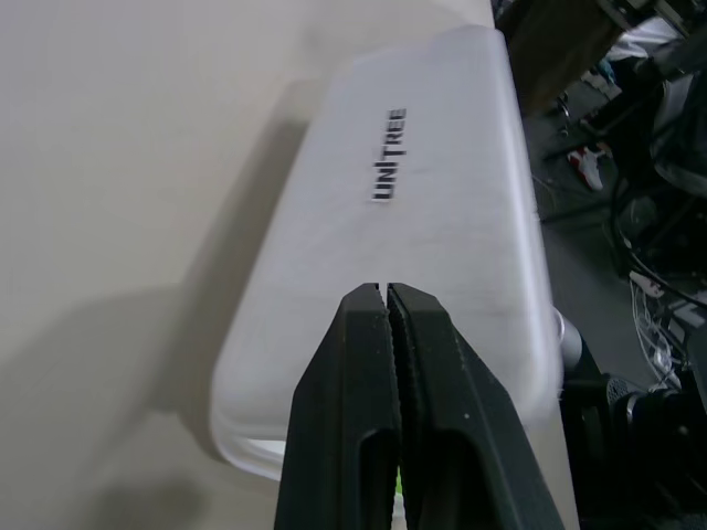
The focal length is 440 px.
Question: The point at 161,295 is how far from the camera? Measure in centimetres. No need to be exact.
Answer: About 15 centimetres

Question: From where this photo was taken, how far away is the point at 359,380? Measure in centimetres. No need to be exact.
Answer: About 6 centimetres

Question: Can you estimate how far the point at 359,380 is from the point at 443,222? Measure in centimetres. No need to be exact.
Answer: About 7 centimetres

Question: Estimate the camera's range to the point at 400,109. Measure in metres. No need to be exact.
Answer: About 0.17 metres

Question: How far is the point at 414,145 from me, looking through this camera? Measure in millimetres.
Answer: About 150 millimetres

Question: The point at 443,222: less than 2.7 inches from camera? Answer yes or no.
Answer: No

